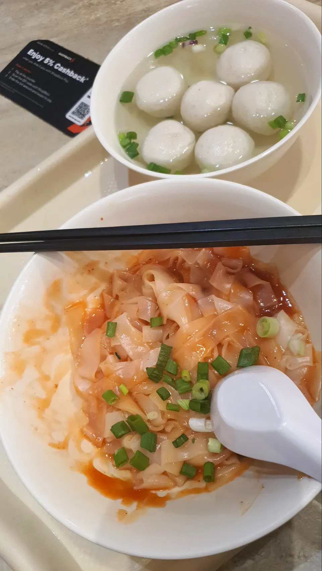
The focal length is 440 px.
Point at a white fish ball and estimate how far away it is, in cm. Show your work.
Pixel: (261, 105)
Opposite edges: (233, 117), (288, 95)
Size in pixels = √((288 − 233)² + (117 − 95)²) = 59 px
True size ≈ 3.7 cm
Depth = focal length × true size / size in pixels = 440 × 3.7 / 59 = 27.6 cm
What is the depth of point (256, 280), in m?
0.224
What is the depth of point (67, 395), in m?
0.228
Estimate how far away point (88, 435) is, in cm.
22.1
